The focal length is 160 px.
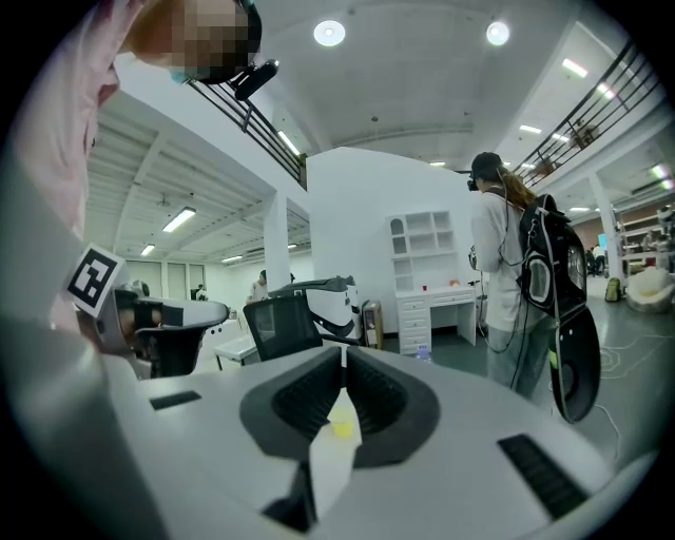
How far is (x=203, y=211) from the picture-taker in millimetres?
2248

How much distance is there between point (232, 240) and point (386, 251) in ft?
13.874

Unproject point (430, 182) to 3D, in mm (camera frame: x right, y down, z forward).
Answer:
(1406, -1380, 2206)

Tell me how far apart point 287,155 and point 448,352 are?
155.32 inches

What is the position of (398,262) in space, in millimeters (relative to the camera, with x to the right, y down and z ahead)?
(766, -82, 2179)

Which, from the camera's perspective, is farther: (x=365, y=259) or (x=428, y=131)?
(x=428, y=131)

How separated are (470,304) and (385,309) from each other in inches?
47.21

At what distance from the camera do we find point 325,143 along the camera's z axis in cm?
441.8

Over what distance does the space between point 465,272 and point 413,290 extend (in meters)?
0.859

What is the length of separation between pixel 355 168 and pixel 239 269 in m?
4.939

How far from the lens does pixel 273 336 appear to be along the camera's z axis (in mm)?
873

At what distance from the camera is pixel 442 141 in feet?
14.491

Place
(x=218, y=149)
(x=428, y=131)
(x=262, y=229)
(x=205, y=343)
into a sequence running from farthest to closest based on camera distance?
(x=428, y=131)
(x=262, y=229)
(x=205, y=343)
(x=218, y=149)

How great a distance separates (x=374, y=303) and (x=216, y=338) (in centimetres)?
341.1

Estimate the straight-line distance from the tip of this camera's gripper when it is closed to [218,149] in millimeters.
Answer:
1891

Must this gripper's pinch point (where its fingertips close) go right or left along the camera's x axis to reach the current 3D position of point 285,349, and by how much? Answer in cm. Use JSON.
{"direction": "left", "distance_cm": 35.9}

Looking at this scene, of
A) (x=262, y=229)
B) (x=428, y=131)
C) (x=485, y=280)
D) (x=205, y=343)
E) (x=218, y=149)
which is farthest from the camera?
(x=428, y=131)

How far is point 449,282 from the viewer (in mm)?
2060

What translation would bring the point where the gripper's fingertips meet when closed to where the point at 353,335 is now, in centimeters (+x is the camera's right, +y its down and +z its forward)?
(10.1, 60.2, 134.5)

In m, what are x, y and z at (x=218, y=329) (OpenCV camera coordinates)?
(-2.778, 1.371, 2.845)

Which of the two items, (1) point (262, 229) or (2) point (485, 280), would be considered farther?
(1) point (262, 229)

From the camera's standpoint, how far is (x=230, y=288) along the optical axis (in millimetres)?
4996

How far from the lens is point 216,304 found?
156 mm

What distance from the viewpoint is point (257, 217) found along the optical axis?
2.820 meters

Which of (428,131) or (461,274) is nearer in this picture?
(461,274)

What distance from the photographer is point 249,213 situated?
8.289ft

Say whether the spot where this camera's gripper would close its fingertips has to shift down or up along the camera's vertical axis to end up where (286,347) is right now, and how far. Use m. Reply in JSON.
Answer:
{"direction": "down", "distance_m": 0.447}
